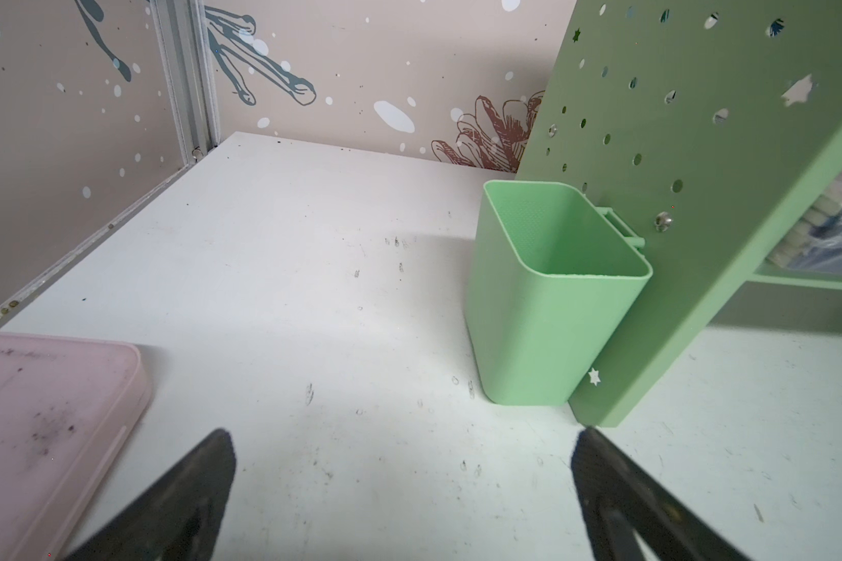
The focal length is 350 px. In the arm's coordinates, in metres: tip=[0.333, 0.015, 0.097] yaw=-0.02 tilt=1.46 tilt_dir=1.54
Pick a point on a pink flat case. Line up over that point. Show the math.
Pink flat case: pixel (9, 426)
Going straight down, the gripper lands: below the image
Error right in the image ≈ -0.151 m
Error up in the image ≈ 0.029 m
Image right, in the arm's axes = (cos(yaw), sin(yaw)) = (cos(-0.02), sin(-0.02)) = (1.000, -0.020)
Image up, in the arm's axes = (-sin(yaw), cos(yaw)) = (0.020, 1.000)
Move = error right × image right + error up × image up = -0.151 × (1.000, -0.020) + 0.029 × (0.020, 1.000) = (-0.150, 0.032) m
New position = tip + move = (0.333, 0.015) + (-0.150, 0.032) = (0.183, 0.047) m
Length of the move = √((-0.150)² + 0.032²) = 0.153 m
Lined up before the move (within 0.02 m)? 0.153 ≥ 0.02, so no
